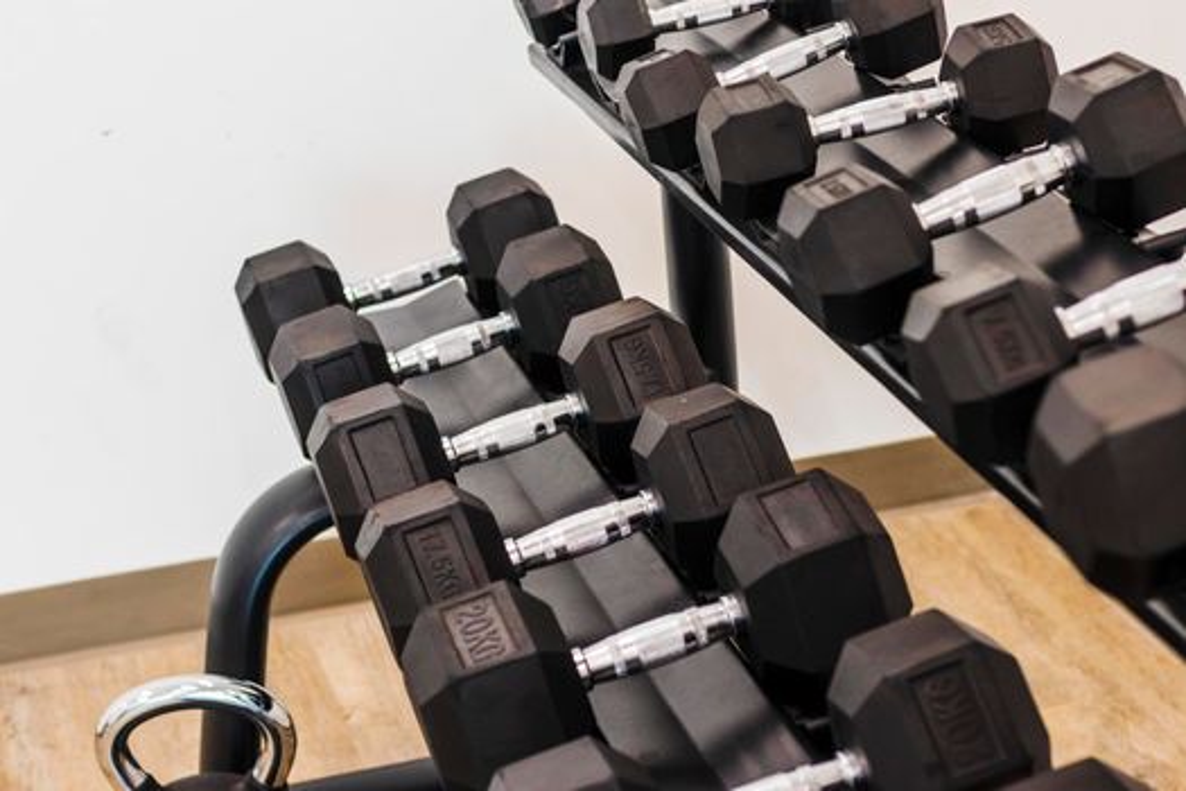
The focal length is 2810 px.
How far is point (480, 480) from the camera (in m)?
2.103
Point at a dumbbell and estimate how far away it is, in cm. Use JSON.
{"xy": [477, 548], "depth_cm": 185.8}
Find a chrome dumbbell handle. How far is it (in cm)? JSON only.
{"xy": [658, 640], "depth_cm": 176.0}
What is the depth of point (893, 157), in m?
1.924
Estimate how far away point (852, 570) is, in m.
1.726
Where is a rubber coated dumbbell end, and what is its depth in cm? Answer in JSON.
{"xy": [855, 251], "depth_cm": 171.8}
